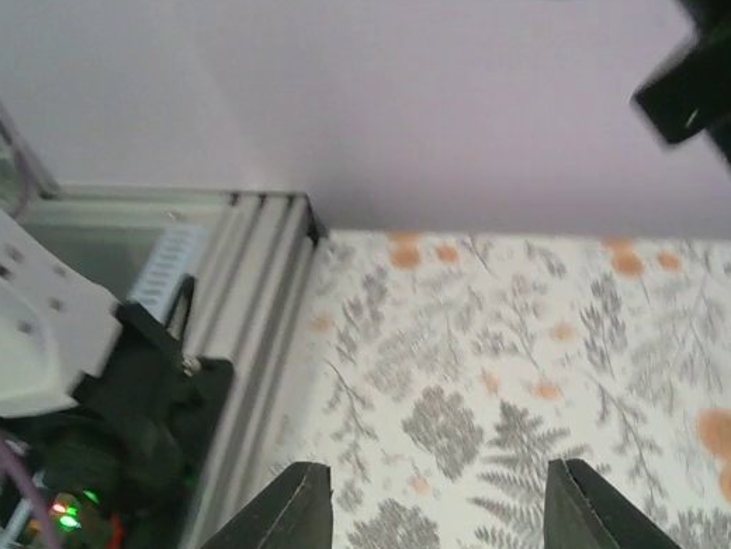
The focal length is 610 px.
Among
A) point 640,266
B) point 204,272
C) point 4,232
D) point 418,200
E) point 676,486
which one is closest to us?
point 4,232

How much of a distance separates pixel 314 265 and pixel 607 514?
513 millimetres

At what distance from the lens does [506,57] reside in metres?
0.49

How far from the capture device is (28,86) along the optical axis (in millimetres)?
598

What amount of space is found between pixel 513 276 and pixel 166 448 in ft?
1.03

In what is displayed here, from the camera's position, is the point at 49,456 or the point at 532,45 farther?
the point at 532,45

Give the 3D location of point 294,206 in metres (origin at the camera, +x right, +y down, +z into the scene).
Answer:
(-0.070, -0.070, 0.630)

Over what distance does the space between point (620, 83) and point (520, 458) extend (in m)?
0.32

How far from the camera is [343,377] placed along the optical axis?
48.3 cm

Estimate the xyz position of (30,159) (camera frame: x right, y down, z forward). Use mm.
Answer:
(-339, -117, 655)

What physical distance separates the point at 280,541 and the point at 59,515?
40.6cm

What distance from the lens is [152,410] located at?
1.134ft

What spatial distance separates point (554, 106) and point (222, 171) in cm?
33.5

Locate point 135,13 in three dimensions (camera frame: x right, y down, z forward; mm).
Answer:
(-189, -216, 523)

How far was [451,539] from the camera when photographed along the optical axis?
1.263ft

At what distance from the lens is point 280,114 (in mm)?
573

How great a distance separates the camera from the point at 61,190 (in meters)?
0.68

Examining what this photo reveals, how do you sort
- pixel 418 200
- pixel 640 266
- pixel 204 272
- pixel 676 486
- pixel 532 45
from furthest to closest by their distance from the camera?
pixel 418 200, pixel 204 272, pixel 640 266, pixel 532 45, pixel 676 486

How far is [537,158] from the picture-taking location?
0.56 metres

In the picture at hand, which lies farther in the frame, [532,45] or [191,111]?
[191,111]

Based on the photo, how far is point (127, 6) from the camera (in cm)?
51.9

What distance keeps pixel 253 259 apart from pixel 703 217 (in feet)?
1.45

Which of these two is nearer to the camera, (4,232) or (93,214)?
(4,232)
